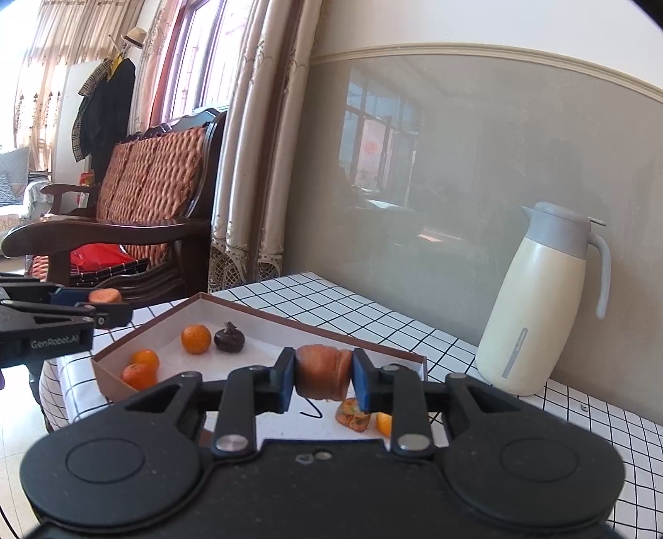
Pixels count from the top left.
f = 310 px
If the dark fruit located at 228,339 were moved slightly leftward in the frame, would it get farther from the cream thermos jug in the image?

yes

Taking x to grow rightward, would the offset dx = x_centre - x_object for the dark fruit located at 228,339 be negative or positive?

positive

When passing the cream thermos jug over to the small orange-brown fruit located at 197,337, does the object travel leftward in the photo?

yes

